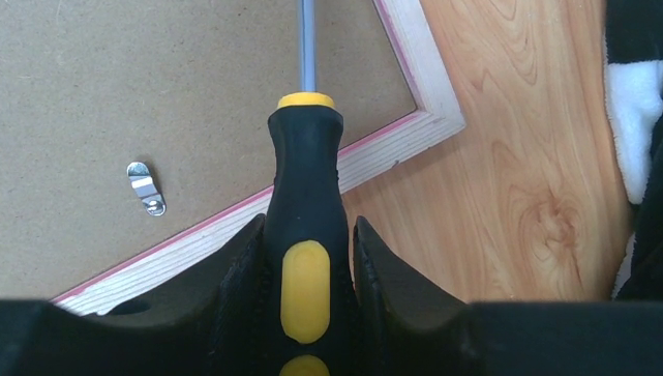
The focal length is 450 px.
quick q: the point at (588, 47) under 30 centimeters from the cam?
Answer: Yes
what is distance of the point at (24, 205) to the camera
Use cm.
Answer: Somewhere near 16.5 centimeters.
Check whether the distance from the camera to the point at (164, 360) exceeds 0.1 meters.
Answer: No
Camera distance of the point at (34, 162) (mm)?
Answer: I'd say 161 millimeters.
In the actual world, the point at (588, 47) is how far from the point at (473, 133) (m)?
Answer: Close to 0.069 meters.
